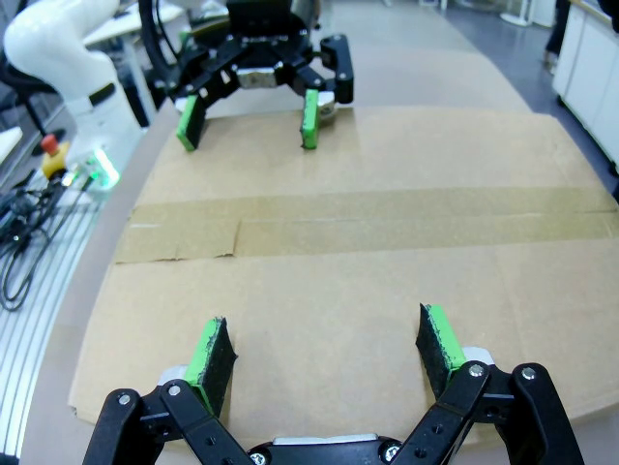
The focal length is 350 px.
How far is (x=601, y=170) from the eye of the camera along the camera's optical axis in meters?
1.38

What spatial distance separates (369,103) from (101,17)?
0.47 m

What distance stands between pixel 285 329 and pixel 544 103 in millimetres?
2423

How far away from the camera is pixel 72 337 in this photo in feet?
0.91

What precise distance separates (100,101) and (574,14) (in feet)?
7.73

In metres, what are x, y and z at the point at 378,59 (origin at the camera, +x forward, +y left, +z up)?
(0.589, -0.128, 0.334)

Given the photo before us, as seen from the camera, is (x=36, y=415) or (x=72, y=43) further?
(x=72, y=43)

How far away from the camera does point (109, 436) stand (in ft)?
0.24

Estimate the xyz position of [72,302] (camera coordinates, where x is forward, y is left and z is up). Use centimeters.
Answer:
(30.4, 24.8, -6.6)

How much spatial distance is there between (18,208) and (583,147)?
237.7cm

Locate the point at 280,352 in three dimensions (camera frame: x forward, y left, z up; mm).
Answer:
(149, 13, -49)

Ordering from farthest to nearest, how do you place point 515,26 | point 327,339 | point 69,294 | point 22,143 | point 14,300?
1. point 515,26
2. point 22,143
3. point 14,300
4. point 69,294
5. point 327,339

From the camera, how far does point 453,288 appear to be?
0.525ft

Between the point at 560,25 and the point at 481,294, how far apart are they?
291.3 centimetres

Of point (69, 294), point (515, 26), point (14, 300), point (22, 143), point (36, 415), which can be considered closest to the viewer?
point (36, 415)

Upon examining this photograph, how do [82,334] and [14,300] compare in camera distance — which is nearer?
[82,334]

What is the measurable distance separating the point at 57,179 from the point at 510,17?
436.7 cm

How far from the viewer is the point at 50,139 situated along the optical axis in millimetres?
609

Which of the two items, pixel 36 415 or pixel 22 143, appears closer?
pixel 36 415

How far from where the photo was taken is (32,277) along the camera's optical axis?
18.77 inches

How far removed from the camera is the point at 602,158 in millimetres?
1429

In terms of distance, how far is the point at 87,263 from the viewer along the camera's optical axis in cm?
33.1

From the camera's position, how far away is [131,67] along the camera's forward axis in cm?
134.0
